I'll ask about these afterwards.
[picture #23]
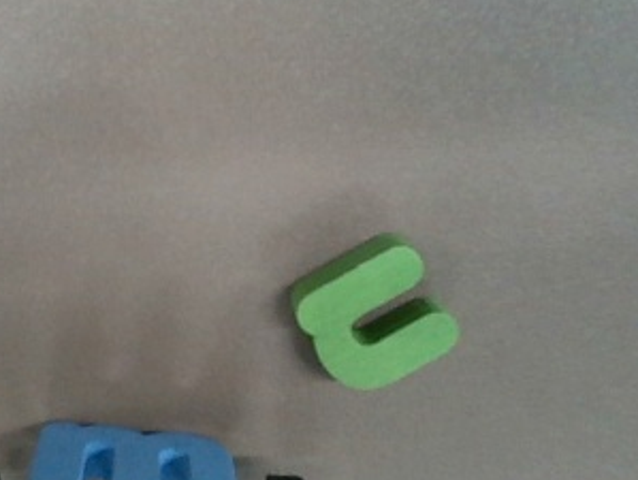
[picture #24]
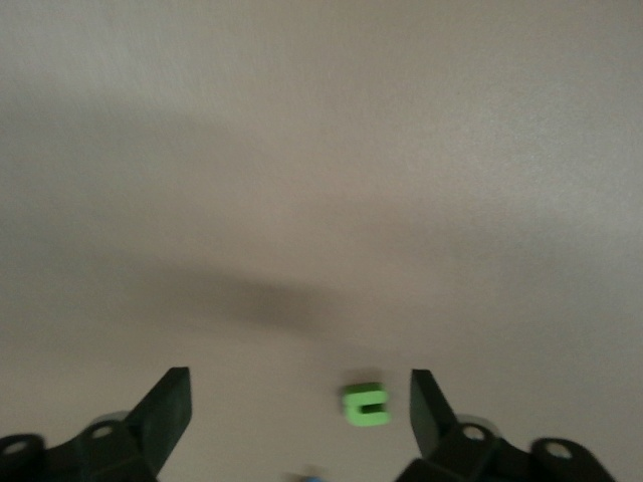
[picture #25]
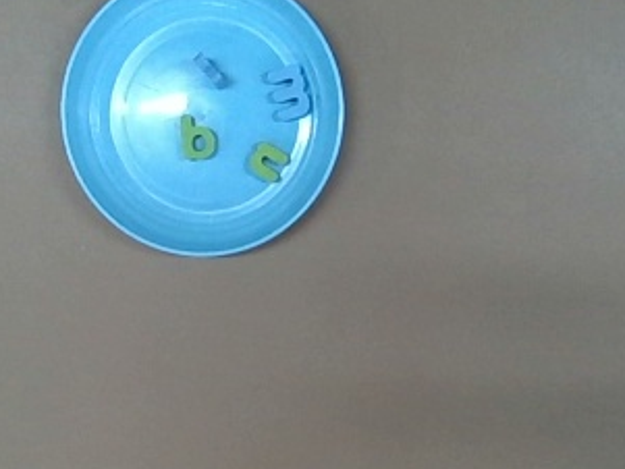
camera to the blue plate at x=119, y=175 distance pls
Roughly 58.6 cm.
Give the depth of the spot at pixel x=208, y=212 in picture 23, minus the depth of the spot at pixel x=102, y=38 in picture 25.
-42.5 cm.
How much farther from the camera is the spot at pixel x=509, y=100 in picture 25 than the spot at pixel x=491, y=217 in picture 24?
39.9 cm.
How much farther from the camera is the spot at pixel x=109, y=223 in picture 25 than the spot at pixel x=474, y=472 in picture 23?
42.7 cm.
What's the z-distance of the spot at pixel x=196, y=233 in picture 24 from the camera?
Roughly 20.8 cm.
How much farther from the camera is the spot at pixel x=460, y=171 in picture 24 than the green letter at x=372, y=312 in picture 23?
4.5 cm.
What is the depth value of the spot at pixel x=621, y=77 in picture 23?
Roughly 15.4 cm.
